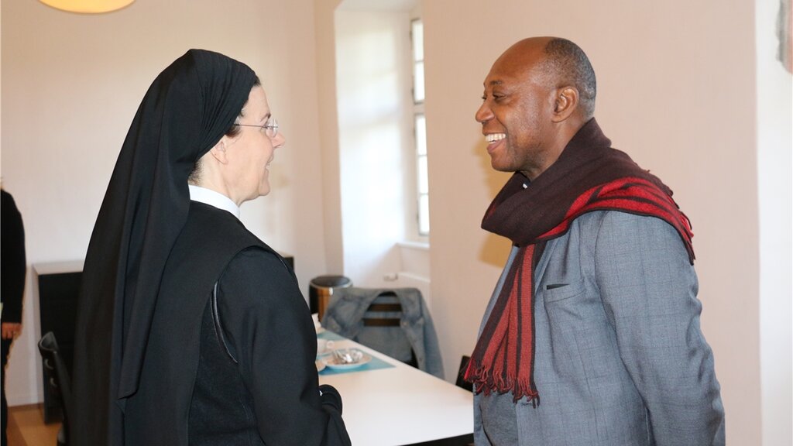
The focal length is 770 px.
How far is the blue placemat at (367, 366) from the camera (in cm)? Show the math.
Edge pixels: (319, 372), (393, 364)
True size ≈ 32.7 cm
Apparent size = √((393 − 319)² + (372 − 364)²) = 74 px
Distance = focal length × true size / apparent size = 770 × 32.7 / 74 = 340.3 cm
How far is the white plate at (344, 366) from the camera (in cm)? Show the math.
Edge pixels: (324, 362), (370, 361)
True size ≈ 20.3 cm
Apparent size = √((370 − 324)² + (362 − 361)²) = 46 px
Distance = focal length × true size / apparent size = 770 × 20.3 / 46 = 339.8 cm
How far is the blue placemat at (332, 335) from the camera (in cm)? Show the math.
Edge pixels: (317, 333), (348, 338)
True size ≈ 17.0 cm
Apparent size = √((348 − 317)² + (338 − 333)²) = 31 px
Distance = focal length × true size / apparent size = 770 × 17.0 / 31 = 422.3 cm
